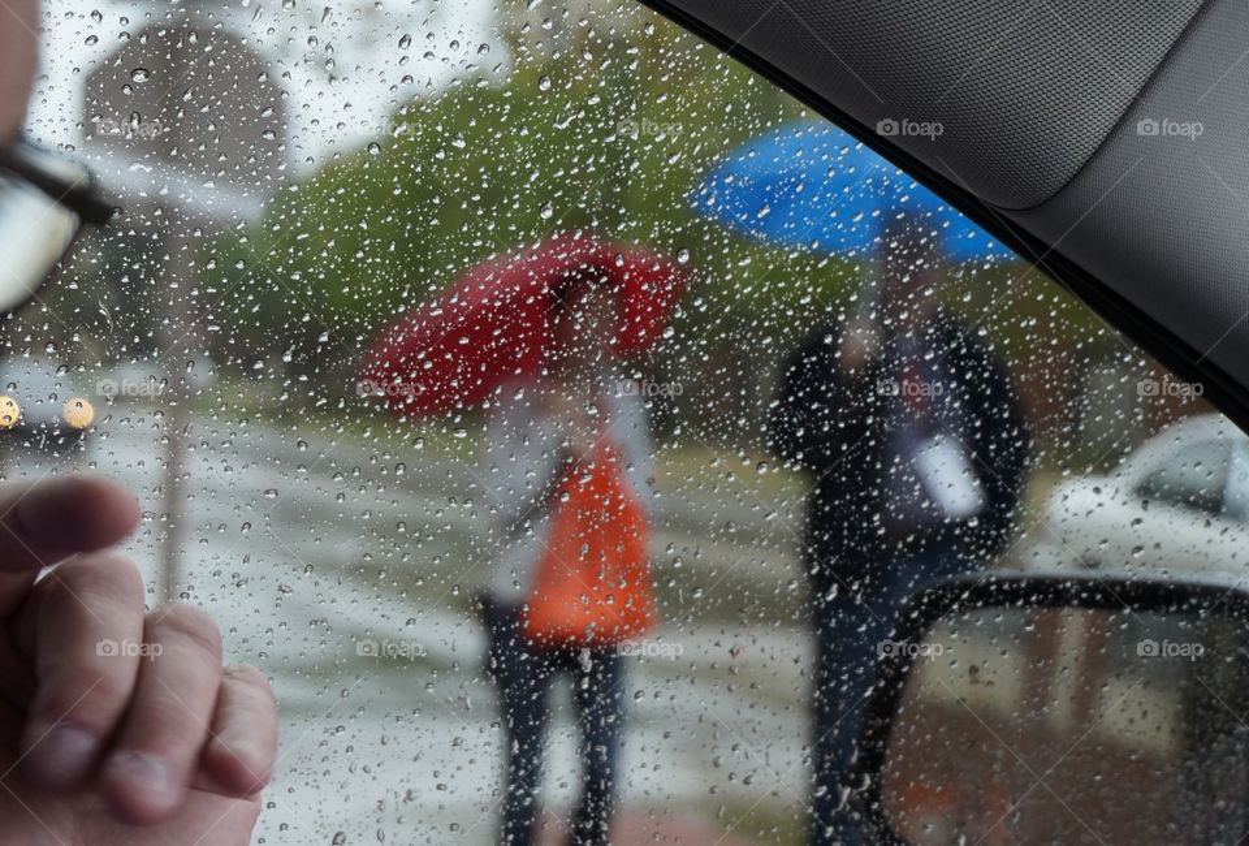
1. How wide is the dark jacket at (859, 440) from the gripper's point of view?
0.60 meters
